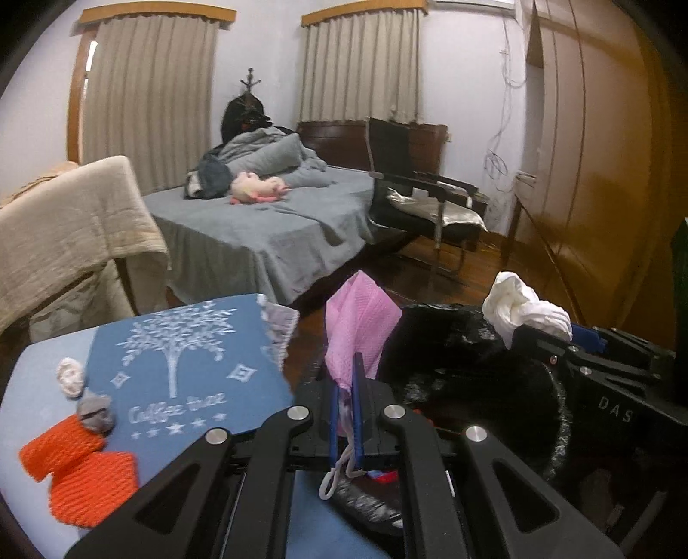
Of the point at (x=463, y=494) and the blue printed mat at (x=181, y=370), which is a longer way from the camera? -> My answer is the blue printed mat at (x=181, y=370).
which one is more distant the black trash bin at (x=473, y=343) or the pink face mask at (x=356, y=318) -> The black trash bin, it's more distant.
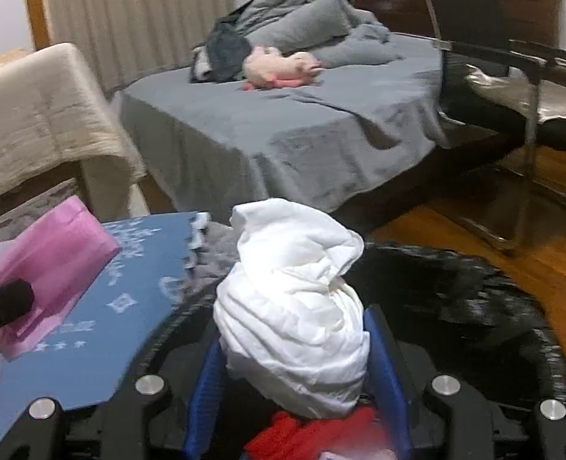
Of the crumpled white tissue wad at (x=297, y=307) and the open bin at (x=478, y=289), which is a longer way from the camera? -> My answer is the open bin.
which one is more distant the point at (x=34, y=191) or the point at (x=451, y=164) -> The point at (x=34, y=191), it's more distant.
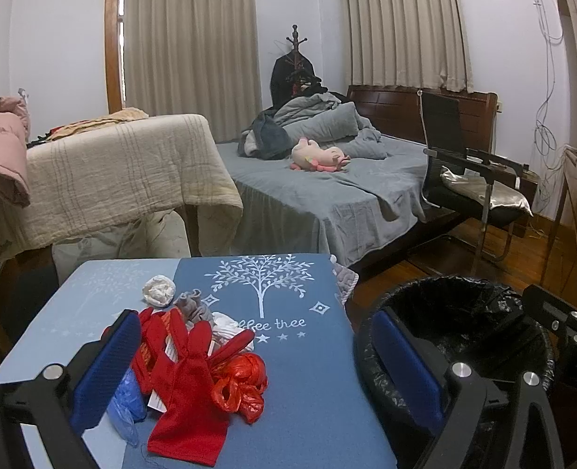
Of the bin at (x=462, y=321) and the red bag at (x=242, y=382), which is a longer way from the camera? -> My answer is the bin.
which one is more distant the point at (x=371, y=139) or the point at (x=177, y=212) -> The point at (x=177, y=212), it's more distant.
